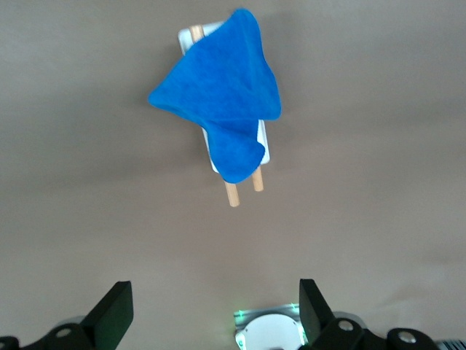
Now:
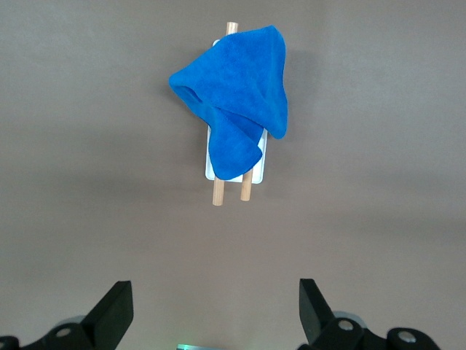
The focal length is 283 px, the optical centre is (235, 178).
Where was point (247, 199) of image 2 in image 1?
[261, 188]
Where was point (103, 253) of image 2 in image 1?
[143, 261]
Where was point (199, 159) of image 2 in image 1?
[202, 154]
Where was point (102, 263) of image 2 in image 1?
[145, 269]
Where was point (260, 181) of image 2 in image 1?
[268, 160]
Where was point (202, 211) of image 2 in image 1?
[220, 201]
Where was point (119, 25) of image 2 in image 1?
[74, 47]
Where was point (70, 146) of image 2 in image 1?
[77, 180]
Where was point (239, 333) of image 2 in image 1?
[284, 290]
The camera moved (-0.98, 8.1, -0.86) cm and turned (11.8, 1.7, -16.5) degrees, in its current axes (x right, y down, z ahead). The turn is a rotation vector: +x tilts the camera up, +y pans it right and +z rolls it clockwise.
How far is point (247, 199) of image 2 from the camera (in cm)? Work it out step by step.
Same point in image 1: (261, 188)
Lens distortion: small
Without the rotation = (261, 188) rotated by (-11.8, -1.7, 16.5) degrees = (241, 253)
Shift in y = 253 - 199 = 54 px
Pixels from centre = 253 - 178 = 75 px
Depth = (focal length * move down - pixels from centre * move ahead) / shift = (283 * 8.1 - 75 * (-0.86)) / 54 = (2292.3 - (-64.5)) / 54 = 2356.8 / 54 = 43.6 cm
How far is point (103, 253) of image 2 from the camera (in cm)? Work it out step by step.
Same point in image 1: (143, 261)
Lens distortion: small
Without the rotation = (143, 261) rotated by (-11.8, -1.7, 16.5) degrees = (96, 295)
Shift in y = 295 - 253 = 42 px
Pixels from centre = 295 - 178 = 117 px
Depth = (focal length * move down - pixels from centre * move ahead) / shift = (283 * 8.1 - 117 * (-0.86)) / 42 = (2292.3 - (-100.62)) / 42 = 2392.92 / 42 = 57.0 cm
